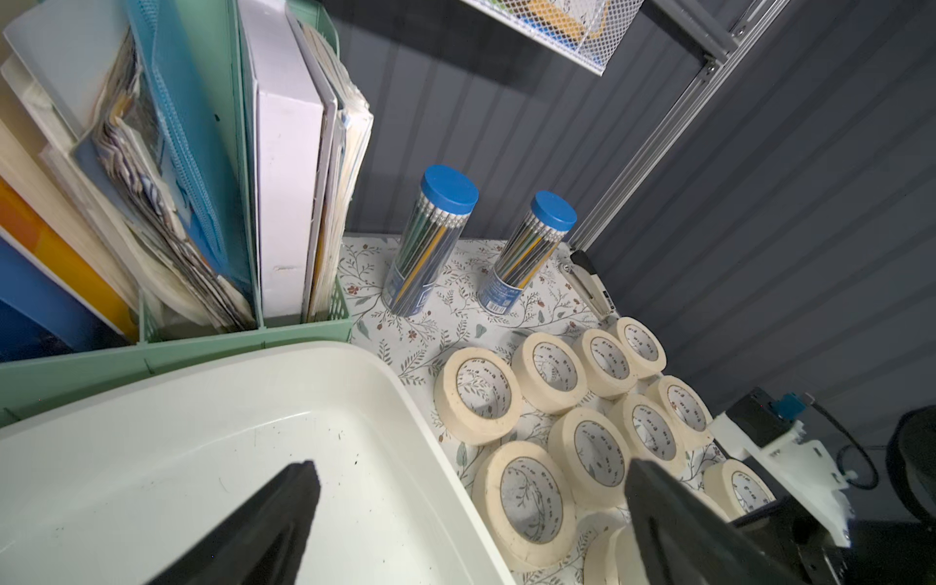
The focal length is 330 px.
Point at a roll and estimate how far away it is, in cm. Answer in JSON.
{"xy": [479, 399], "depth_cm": 45.4}
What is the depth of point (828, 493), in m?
0.227
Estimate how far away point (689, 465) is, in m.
0.534
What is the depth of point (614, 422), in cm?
51.8
